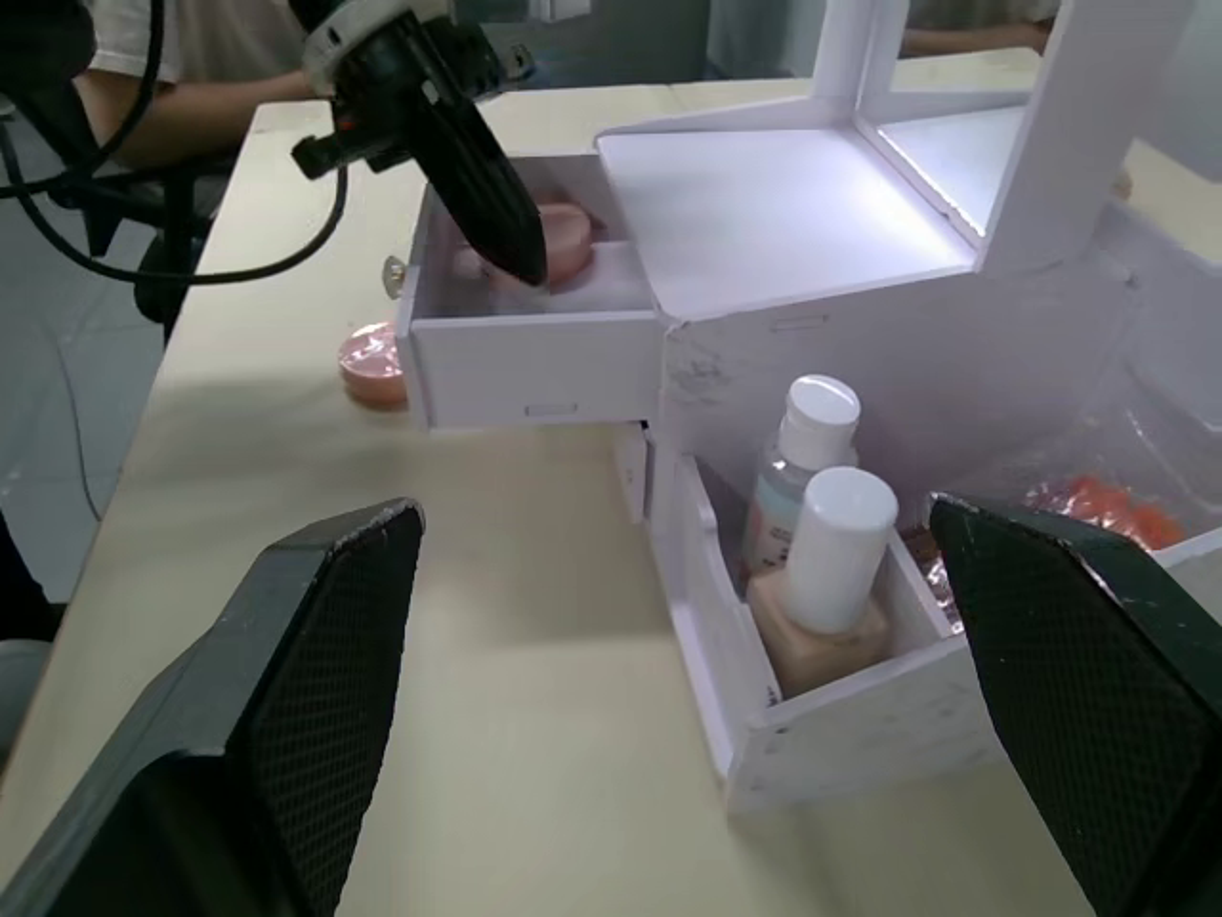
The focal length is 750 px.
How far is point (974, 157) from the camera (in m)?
0.309
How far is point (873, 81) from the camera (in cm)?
35.4
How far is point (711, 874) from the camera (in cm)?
22.4
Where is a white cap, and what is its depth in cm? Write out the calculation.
Location: (850, 507)
Edge pixels: (808, 630), (861, 470)
Size in the image = √((861 − 808)² + (630 − 470)²) = 169 px
Physical size ≈ 4.7 cm
Distance from the camera = focal length × physical size ÷ size in the image = 750 × 4.7 ÷ 169 = 20.9 cm
